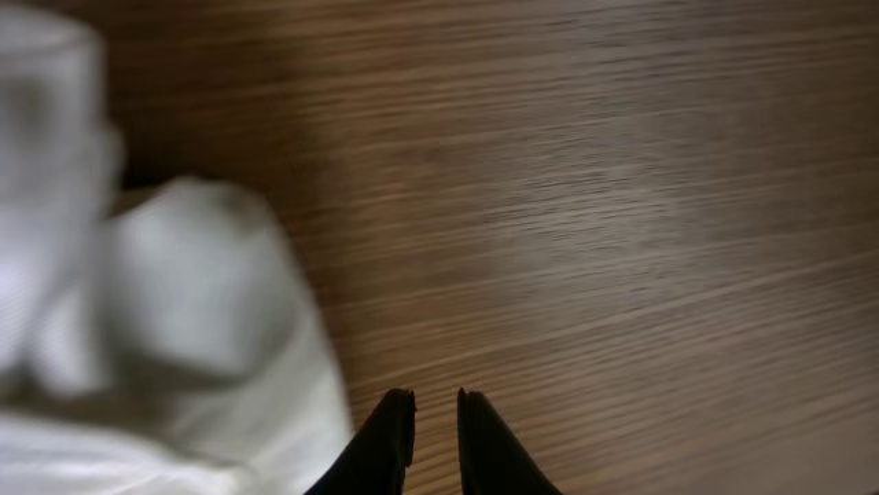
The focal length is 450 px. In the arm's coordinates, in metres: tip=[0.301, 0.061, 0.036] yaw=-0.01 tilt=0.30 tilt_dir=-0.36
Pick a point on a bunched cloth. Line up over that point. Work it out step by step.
Bunched cloth: pixel (180, 303)
Going straight down, the gripper lands at: (391, 284)
Offset right in the picture: about -0.056 m
Offset up in the picture: about 0.006 m, ignoring height (the point only appears below the landing spot because of the viewpoint)
Picture right, in the arm's axes = (cos(yaw), sin(yaw)) = (cos(-0.01), sin(-0.01)) = (1.000, -0.010)
Picture up, in the arm's axes = (-sin(yaw), cos(yaw)) = (0.010, 1.000)
Move = offset right * picture right + offset up * picture up = -0.056 * (1.000, -0.010) + 0.006 * (0.010, 1.000) = (-0.056, 0.007) m
Goal = tip + move = (0.301, 0.061) + (-0.056, 0.007) = (0.245, 0.068) m
Length of the move = sqrt((-0.056)^2 + 0.007^2) = 0.056 m
Already lined up (within 0.02 m)? 0.056 >= 0.02, so no
